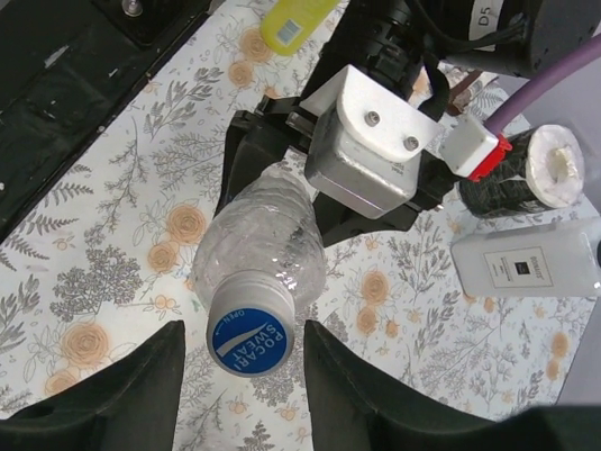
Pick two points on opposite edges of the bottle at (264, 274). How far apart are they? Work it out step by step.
Real size ≈ 5.6 cm
Edges: (201, 241), (313, 300)
Size in the image = √((313 − 201)² + (300 − 241)²) = 127 px
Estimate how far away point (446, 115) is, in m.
0.586
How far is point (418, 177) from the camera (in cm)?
18.6
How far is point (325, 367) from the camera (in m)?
0.107
